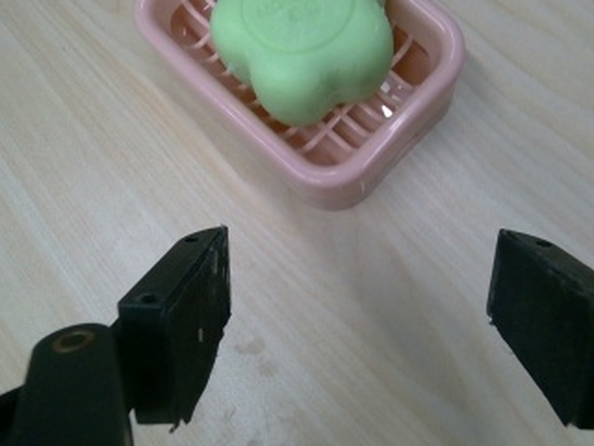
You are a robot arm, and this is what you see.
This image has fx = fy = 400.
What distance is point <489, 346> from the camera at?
15.6 centimeters.
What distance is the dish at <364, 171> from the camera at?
14.3 centimeters.
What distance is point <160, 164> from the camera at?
19.0 centimeters.
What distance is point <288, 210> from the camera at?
17.7 centimeters.
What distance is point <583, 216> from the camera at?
15.7 centimeters.
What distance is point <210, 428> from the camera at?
16.8 centimeters.
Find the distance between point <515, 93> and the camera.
16.9 centimeters.
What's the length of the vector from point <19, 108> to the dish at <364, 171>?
17.8 centimeters.
